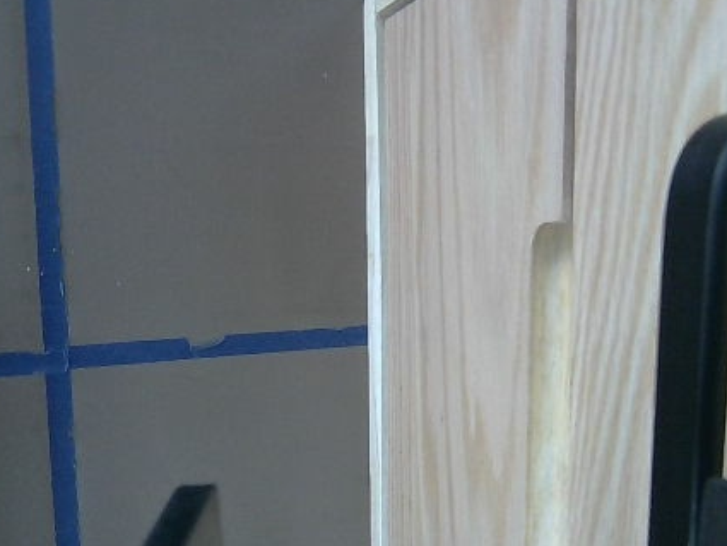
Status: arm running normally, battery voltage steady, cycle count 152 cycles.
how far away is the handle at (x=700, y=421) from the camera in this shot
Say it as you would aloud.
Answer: One hundred forty-one millimetres.
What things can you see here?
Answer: Pale wooden panels, blue tape, a grey surface and black parts at the edges.
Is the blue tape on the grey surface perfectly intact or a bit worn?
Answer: The blue tape is a bit worn, with a torn spot along its edge.
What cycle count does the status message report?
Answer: The status message reports a cycle count of 152 cycles.
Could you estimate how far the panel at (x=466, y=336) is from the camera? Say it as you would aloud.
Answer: Two hundred ninety millimetres.
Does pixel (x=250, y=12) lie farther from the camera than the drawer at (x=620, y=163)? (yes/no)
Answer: Yes.
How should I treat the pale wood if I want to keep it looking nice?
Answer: Touch it gently and avoid scratching it.
